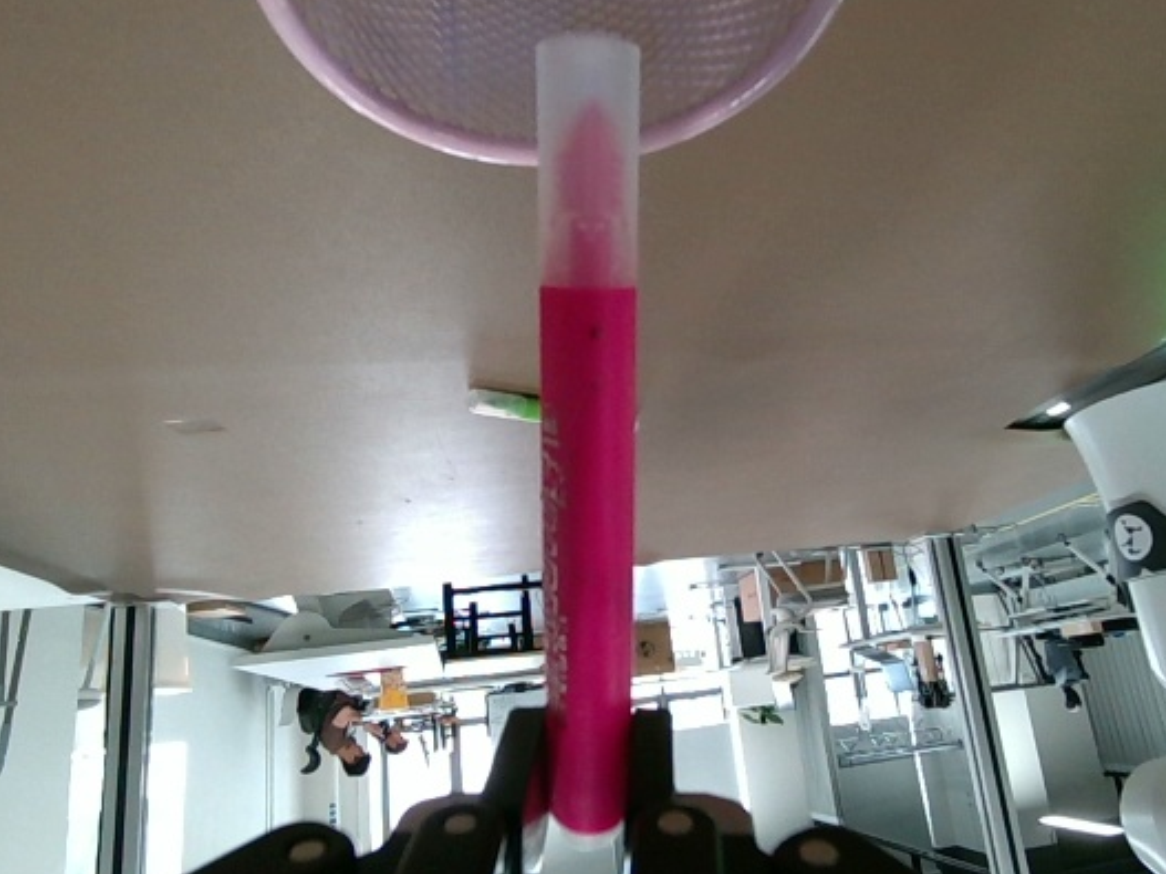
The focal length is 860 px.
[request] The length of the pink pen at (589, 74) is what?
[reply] Roughly 4.7 inches
